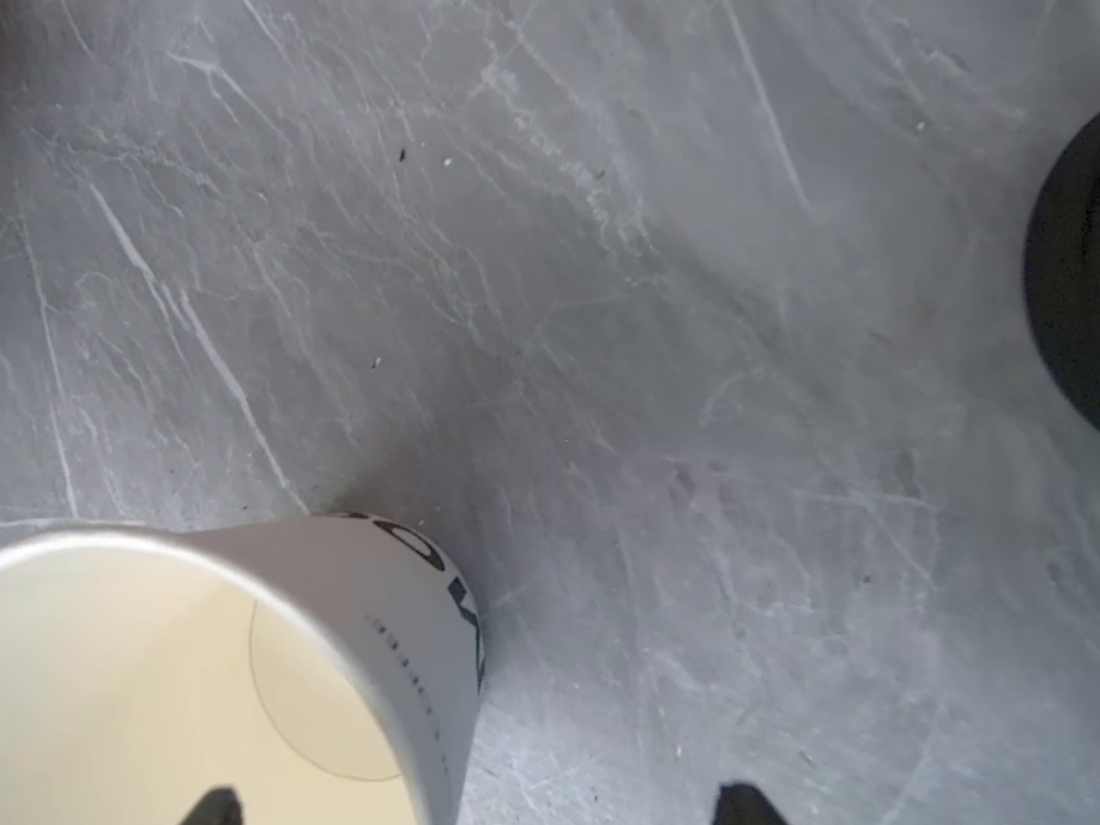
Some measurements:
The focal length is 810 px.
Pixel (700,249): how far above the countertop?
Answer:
0.000 metres
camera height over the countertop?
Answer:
0.206 metres
